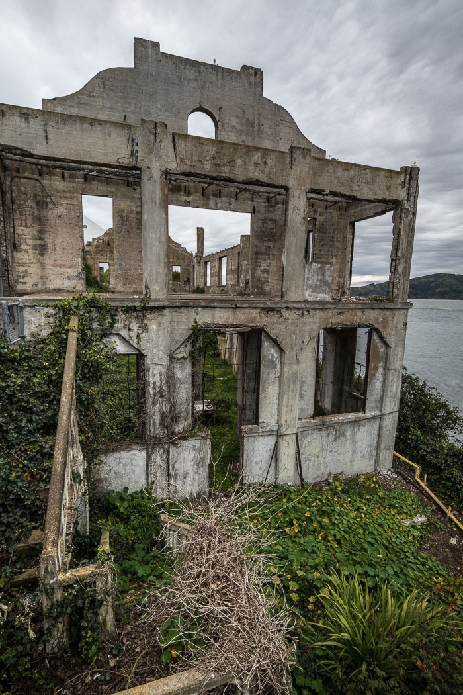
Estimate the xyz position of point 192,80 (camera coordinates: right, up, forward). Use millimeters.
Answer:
(-1169, 8062, 10148)

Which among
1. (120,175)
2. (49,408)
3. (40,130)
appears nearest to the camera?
(49,408)

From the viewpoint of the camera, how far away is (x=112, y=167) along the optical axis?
7.09 m

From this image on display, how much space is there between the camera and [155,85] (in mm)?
9875

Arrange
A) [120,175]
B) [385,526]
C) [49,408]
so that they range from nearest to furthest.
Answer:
[49,408], [385,526], [120,175]

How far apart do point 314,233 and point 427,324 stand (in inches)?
2614

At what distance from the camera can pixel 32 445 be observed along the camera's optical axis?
471cm

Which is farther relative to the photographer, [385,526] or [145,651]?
[385,526]

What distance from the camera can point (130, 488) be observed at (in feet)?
25.7

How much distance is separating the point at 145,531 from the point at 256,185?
26.6ft

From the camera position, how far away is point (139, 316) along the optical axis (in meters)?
7.37

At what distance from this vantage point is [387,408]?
34.5 feet

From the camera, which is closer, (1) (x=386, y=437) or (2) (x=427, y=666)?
(2) (x=427, y=666)

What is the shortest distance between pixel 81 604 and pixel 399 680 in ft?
11.2

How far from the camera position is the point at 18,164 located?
891 centimetres

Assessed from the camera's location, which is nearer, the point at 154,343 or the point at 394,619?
the point at 394,619

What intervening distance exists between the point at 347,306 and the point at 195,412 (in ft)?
16.7

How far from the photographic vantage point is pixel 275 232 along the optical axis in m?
11.9

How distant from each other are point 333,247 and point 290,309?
5.61 m

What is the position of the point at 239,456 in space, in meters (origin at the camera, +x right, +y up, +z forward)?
(0.22, -3.20, 9.87)

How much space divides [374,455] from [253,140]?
10929 millimetres

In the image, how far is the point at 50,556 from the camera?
9.48ft

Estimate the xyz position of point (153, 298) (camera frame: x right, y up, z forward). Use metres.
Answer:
(-1.72, 1.07, 7.37)
